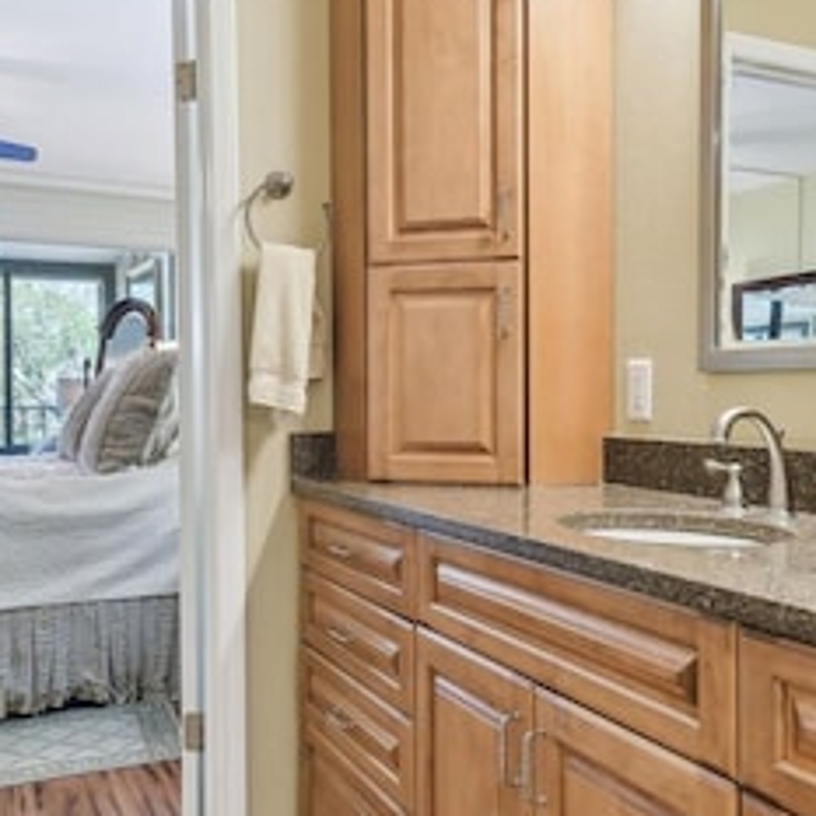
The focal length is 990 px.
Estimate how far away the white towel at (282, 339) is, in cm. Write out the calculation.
Opposite edges: (287, 243), (278, 413)
Real size ~ 37.8 cm
Apparent size = sqrt((287 - 278)**2 + (413 - 243)**2) = 170 px
Depth = focal length * real size / apparent size = 990 * 37.8 / 170 = 220.1 cm
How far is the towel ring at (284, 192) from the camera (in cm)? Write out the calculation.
Opposite edges: (239, 208), (330, 208)
Real size ~ 20.9 cm
Apparent size = 330 - 239 = 91 px
Depth = focal length * real size / apparent size = 990 * 20.9 / 91 = 227.4 cm
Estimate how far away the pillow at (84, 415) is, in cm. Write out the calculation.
Opposite edges: (107, 370), (68, 461)
Real size ~ 43.1 cm
Apparent size = sqrt((107 - 68)**2 + (461 - 370)**2) = 99 px
Depth = focal length * real size / apparent size = 990 * 43.1 / 99 = 431.0 cm
